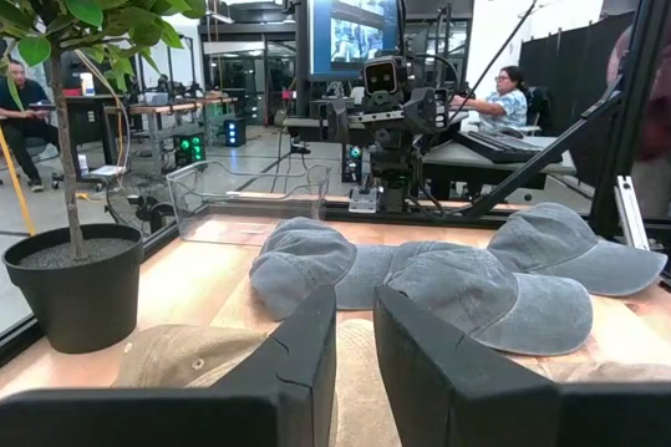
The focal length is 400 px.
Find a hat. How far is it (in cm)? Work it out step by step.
Location: (523, 314)
Edge pixels: (402, 269), (588, 333)
Size in pixels = √((588 − 402)² + (333 − 269)²) = 197 px
Actual size ≈ 18.8 cm
Depth = focal length × actual size ÷ size in pixels = 400 × 18.8 ÷ 197 = 38.2 cm
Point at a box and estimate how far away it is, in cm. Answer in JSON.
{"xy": [232, 204], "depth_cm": 63.2}
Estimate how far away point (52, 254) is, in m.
0.391
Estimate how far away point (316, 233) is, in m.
0.501
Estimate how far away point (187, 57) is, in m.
4.176
